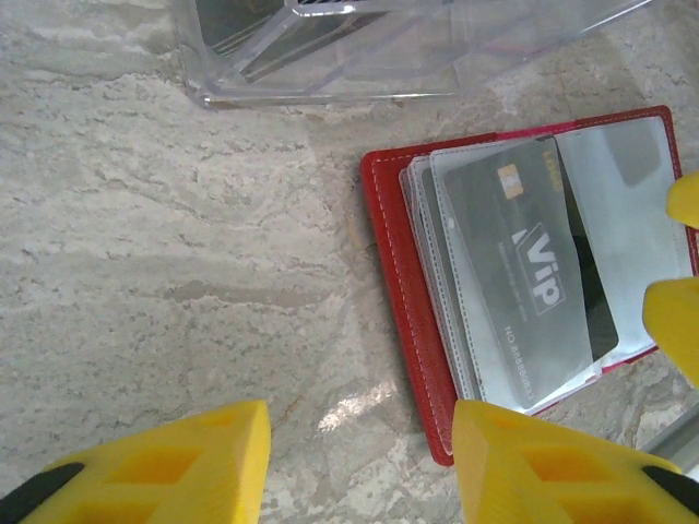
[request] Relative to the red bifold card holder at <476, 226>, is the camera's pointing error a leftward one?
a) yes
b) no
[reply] a)
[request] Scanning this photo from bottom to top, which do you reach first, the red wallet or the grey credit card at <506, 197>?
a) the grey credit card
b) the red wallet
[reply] b)
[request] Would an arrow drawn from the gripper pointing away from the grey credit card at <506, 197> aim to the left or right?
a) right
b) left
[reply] b)
